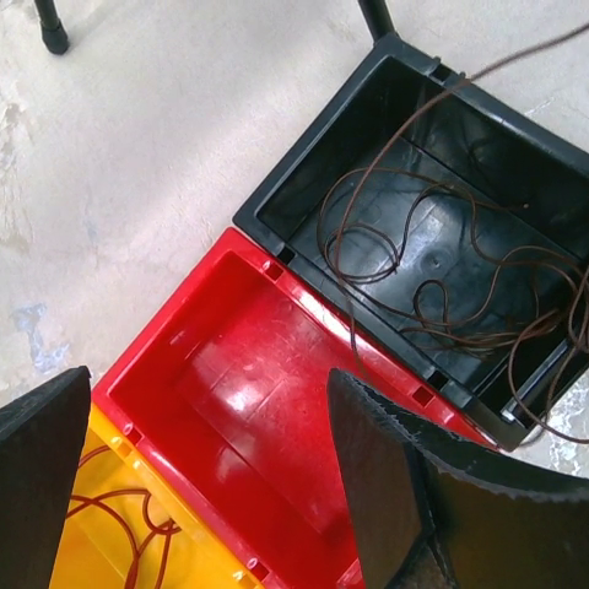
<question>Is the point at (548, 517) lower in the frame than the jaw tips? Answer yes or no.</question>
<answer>Yes.</answer>
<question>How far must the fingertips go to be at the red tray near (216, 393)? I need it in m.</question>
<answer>Right now, the red tray near (216, 393) is 0.172 meters from the gripper tips.</answer>
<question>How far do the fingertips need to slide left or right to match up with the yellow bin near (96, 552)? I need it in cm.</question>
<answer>To line the gripper up with the yellow bin near (96, 552), it needs to move 8.4 centimeters left.</answer>
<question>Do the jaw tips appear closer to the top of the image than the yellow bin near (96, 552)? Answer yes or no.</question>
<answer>Yes.</answer>
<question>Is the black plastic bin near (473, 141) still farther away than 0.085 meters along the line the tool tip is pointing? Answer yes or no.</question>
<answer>Yes</answer>
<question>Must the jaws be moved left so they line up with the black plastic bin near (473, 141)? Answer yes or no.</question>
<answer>No</answer>
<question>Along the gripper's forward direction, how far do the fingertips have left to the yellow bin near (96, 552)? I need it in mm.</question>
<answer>The gripper's remaining advance to be level with the yellow bin near (96, 552) is 5 millimeters.</answer>
